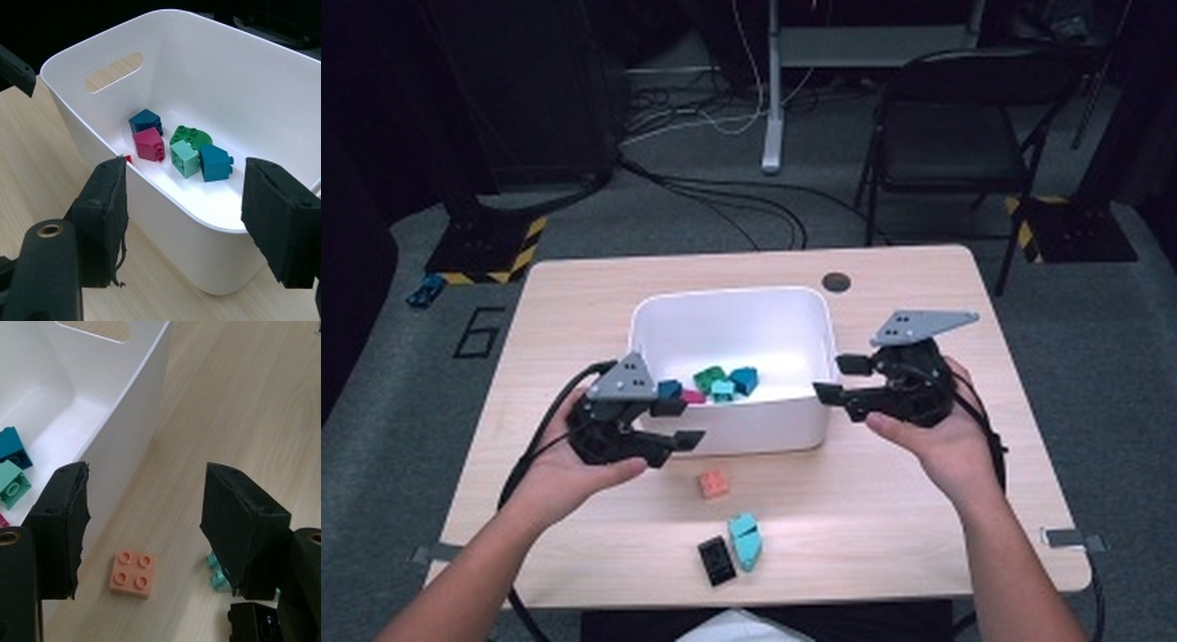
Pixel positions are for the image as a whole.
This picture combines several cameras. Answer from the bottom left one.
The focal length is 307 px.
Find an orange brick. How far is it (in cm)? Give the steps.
Pixel: (132, 573)
Edges: (111, 568), (151, 577)
Span in the image = √((151 - 111)² + (577 - 568)²) = 41 px
Actual span ≈ 3.1 cm
Distance = focal length × actual span / span in the image = 307 × 3.1 / 41 = 23.2 cm
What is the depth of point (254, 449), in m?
0.319
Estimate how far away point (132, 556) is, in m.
0.242
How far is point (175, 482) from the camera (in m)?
0.300
